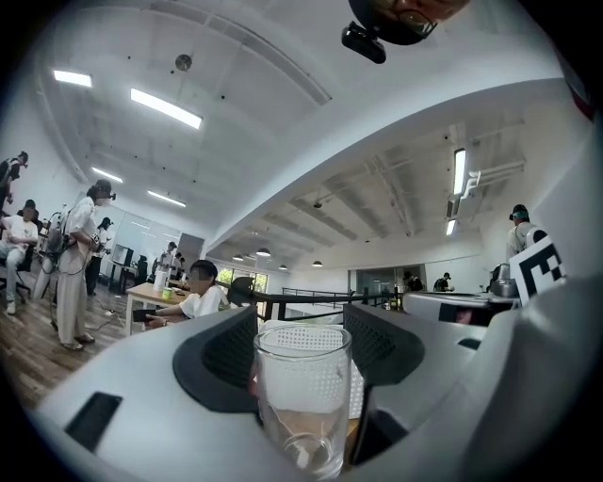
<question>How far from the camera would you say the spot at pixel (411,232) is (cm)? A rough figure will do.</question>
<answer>It's roughly 514 centimeters from the lens.</answer>
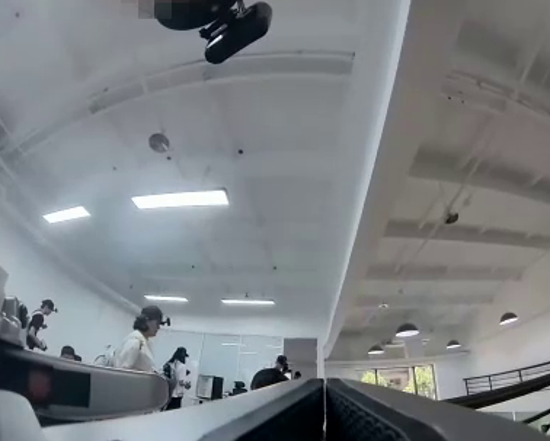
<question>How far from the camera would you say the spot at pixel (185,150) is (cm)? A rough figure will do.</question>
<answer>It's roughly 306 centimeters from the lens.</answer>
